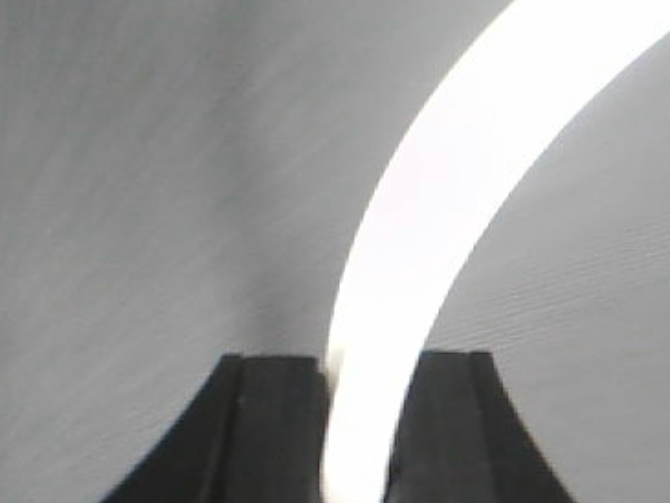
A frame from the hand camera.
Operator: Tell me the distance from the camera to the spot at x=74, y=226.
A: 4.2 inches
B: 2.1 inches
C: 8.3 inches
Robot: C
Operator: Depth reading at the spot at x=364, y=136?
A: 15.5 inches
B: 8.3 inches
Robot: B
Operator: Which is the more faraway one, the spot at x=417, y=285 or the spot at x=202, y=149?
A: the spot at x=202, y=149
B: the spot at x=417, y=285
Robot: A
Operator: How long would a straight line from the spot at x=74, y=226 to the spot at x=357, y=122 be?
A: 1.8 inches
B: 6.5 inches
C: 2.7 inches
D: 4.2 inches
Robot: C
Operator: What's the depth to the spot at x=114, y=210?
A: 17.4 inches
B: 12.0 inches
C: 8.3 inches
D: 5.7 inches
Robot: C
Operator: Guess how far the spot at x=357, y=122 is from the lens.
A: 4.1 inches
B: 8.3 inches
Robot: B
